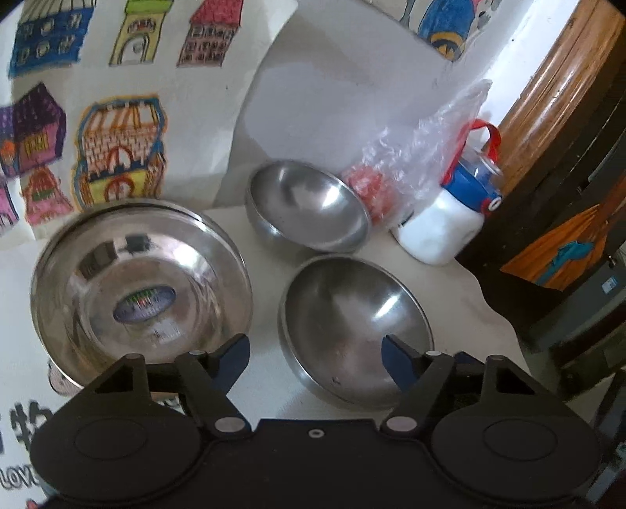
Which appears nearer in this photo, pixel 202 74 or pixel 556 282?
pixel 202 74

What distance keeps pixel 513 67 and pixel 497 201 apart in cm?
23.6

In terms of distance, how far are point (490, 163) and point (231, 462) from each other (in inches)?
14.91

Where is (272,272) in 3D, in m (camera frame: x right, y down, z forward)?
(-0.040, 0.002, 0.270)

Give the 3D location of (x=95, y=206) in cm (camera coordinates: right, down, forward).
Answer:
(-18.6, -5.3, 19.1)

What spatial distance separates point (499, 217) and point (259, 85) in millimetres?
551

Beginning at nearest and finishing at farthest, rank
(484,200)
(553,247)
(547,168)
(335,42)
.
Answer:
(335,42) < (484,200) < (547,168) < (553,247)

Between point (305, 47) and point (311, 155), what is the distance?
0.132m

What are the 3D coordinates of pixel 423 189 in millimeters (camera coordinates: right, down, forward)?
(110, -82, 278)

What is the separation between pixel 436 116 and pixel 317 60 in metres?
0.137

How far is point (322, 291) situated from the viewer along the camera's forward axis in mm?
226

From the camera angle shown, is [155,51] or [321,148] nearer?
[155,51]

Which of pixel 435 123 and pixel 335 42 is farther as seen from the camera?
pixel 435 123

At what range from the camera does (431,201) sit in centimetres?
32.4

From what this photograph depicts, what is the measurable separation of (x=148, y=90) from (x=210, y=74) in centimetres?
5.0

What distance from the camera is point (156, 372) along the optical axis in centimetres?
8.2

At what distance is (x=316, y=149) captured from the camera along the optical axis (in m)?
0.309

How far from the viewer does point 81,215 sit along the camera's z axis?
0.591ft

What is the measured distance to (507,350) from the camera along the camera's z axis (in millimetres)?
337

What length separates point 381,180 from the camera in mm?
300

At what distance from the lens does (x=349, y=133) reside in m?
0.314

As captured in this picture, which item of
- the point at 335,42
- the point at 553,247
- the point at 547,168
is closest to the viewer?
the point at 335,42

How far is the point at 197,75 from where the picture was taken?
17.2 cm
